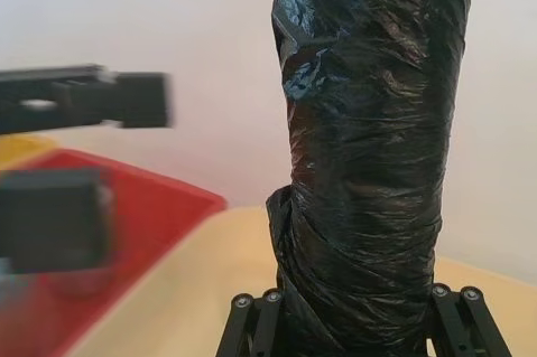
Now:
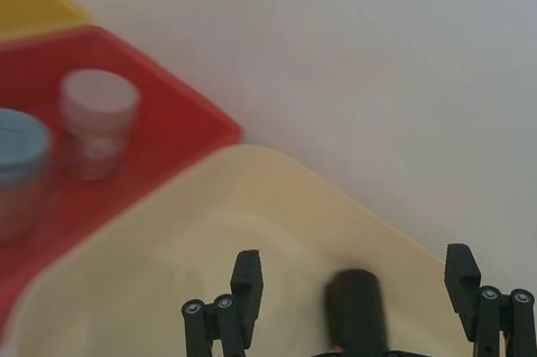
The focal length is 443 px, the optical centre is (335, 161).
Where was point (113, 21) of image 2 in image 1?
[138, 161]
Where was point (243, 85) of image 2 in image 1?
[268, 182]
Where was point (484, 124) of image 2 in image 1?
[500, 145]
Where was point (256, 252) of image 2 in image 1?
moved
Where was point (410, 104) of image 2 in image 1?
hidden
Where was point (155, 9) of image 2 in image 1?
[173, 139]
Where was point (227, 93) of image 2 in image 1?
[254, 194]
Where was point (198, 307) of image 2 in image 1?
on the gripper
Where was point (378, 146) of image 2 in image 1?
hidden
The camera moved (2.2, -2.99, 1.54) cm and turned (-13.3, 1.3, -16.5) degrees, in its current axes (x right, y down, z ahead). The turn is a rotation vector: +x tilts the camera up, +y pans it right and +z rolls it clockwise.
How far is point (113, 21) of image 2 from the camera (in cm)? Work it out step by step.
In image 1: (138, 161)
Lens distortion: small
Without the rotation = (138, 161) rotated by (13.3, -1.3, 16.5) degrees = (141, -4)
Parallax in x = 141 - 113 = 28 px
Pixels from centre = 141 - 335 = -194 px
Depth = (focal length * move right - pixels from centre * move ahead) / parallax = (443 * 2.2 - (-194) * 1.54) / 28 = (974.6 - (-298.76)) / 28 = 1273.36 / 28 = 45.5 cm
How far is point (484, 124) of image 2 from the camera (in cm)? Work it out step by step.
In image 1: (500, 145)
Lens distortion: small
Without the rotation = (500, 145) rotated by (13.3, -1.3, 16.5) degrees = (505, 89)
Parallax in y = 89 - 124 = -35 px
Pixels from centre = 89 - 161 = -72 px
Depth = (focal length * move down - pixels from centre * move ahead) / parallax = (443 * (-2.99) - (-72) * 1.54) / (-35) = (-1324.57 - (-110.88)) / (-35) = -1213.69 / (-35) = 34.7 cm
